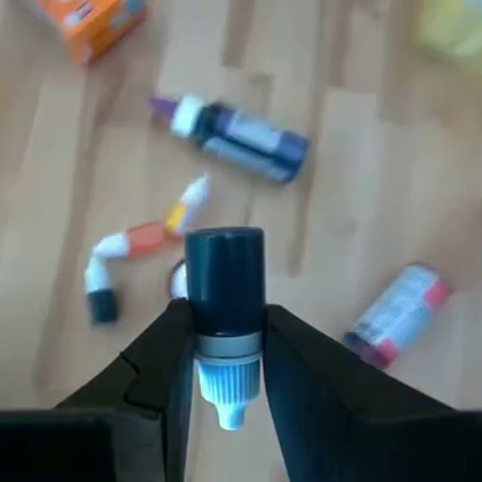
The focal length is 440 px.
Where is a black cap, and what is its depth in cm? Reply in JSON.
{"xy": [226, 289], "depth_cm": 9.5}
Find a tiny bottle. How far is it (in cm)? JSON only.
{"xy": [181, 220], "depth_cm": 30.7}
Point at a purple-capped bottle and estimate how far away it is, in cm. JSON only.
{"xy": [232, 134], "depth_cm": 30.1}
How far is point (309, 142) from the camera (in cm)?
33.8
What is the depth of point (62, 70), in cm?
33.5
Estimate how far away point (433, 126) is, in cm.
34.6
